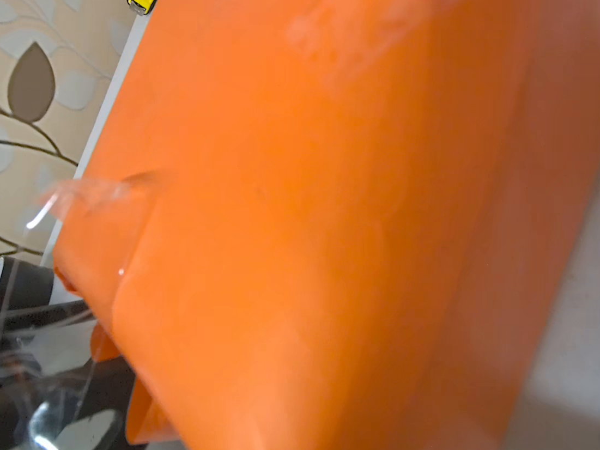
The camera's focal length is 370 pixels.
Range to the point at [20, 113]? In centimetres, please.
About 50.1 centimeters.
Which is closer: the point at [551, 383], the point at [62, 85]?
The point at [551, 383] is closer to the camera.
What's the range from the camera to the point at [40, 159]? In centimetres, please.
Roughly 52.2 centimeters from the viewpoint.
